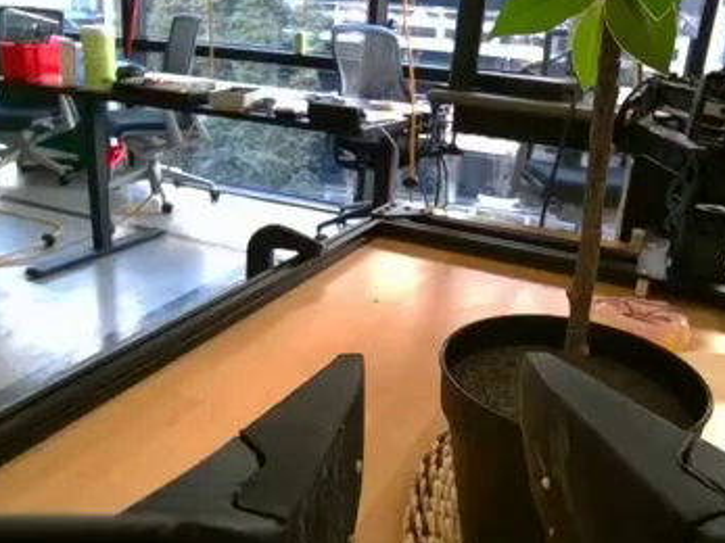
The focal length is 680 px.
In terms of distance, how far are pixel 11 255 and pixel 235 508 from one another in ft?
11.588

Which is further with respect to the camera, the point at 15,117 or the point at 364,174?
the point at 15,117

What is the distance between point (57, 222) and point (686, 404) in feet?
12.562

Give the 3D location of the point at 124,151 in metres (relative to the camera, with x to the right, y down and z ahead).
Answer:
(-1.397, -0.708, 4.019)

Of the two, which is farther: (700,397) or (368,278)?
(368,278)

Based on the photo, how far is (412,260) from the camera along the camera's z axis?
30.30 inches

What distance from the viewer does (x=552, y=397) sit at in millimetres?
88

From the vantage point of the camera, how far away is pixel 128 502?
1.178 ft

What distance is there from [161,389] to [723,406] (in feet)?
1.323

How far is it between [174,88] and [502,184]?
134.9 cm

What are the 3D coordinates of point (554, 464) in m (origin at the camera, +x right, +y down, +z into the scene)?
(0.025, 0.025, 0.088)

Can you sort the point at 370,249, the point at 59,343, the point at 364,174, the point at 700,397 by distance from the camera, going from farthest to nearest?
the point at 364,174, the point at 59,343, the point at 370,249, the point at 700,397

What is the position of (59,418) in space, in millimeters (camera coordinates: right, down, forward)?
(-190, 92, 431)

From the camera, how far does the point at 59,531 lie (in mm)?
34

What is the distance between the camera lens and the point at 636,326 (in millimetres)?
615

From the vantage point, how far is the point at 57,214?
3.840m

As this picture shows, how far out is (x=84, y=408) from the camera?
447 millimetres

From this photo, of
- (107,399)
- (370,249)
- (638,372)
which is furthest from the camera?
(370,249)

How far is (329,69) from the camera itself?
365.3 centimetres

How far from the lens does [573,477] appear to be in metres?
0.081

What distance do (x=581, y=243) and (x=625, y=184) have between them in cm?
71.7

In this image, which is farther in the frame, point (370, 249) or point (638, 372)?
point (370, 249)

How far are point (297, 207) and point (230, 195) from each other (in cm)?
60.8
